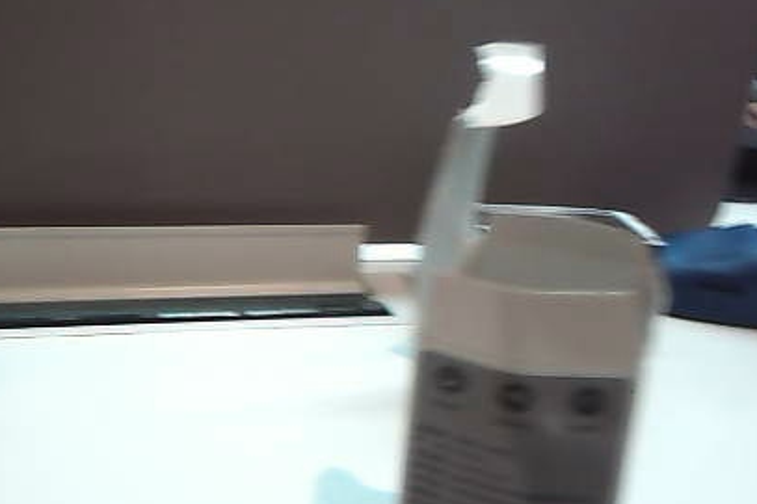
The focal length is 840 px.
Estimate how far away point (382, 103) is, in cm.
80.2
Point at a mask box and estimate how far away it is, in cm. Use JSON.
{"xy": [521, 452], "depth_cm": 29.5}
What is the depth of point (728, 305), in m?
0.754
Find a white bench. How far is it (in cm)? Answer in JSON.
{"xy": [60, 473], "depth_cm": 49.2}
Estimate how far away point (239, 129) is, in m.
0.783
